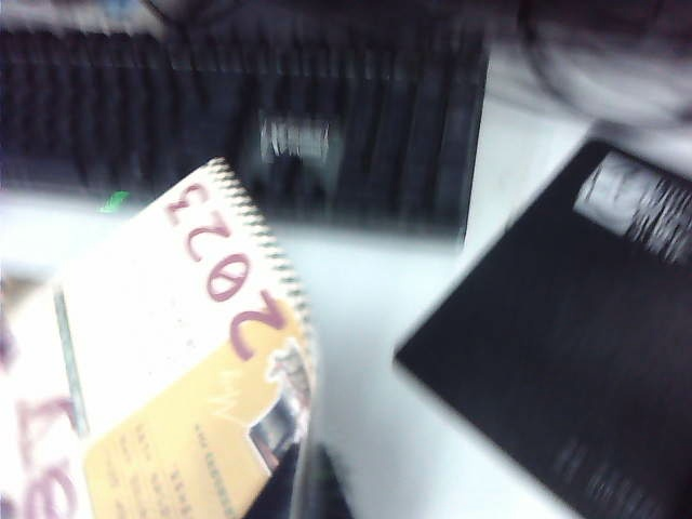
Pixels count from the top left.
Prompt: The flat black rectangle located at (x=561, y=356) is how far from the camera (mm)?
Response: 270

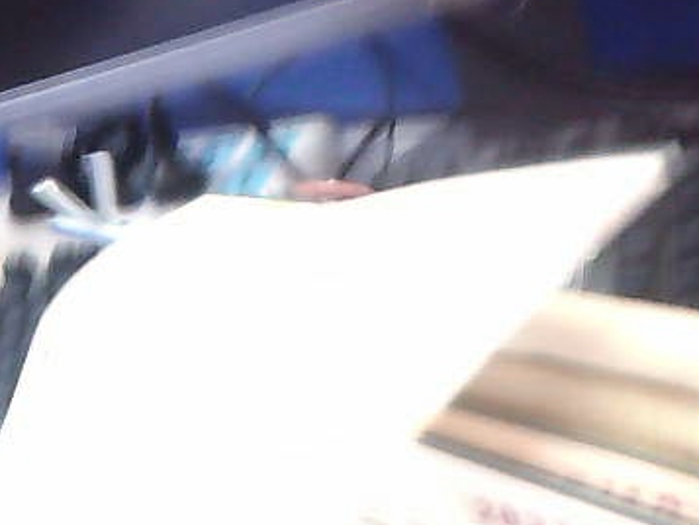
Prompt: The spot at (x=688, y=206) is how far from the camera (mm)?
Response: 347

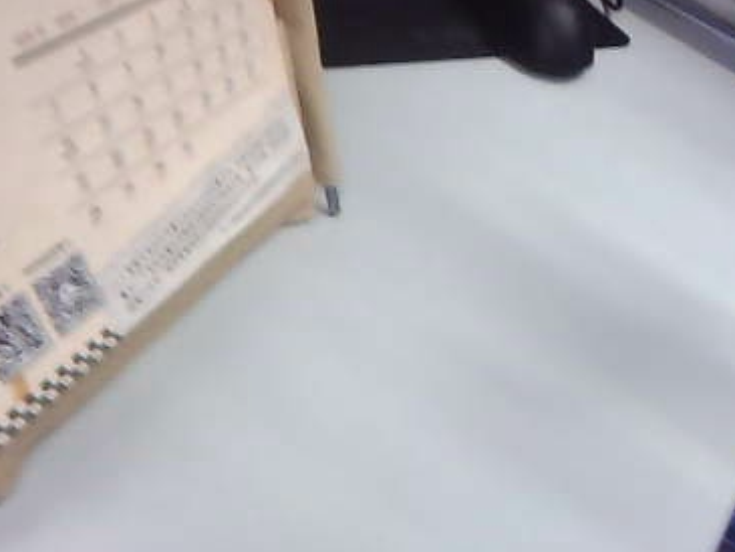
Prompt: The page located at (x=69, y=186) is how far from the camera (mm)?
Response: 259

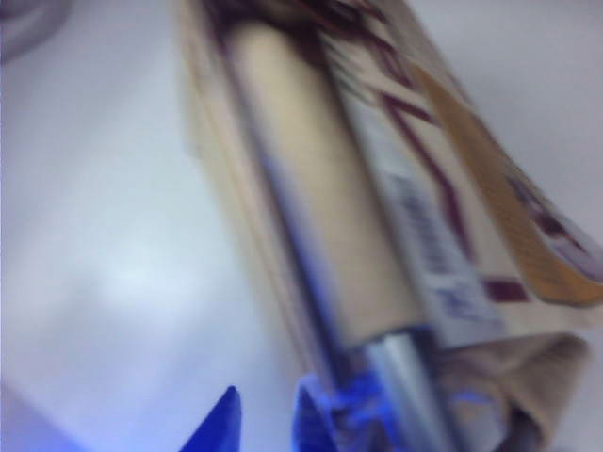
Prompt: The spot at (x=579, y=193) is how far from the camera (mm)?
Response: 203

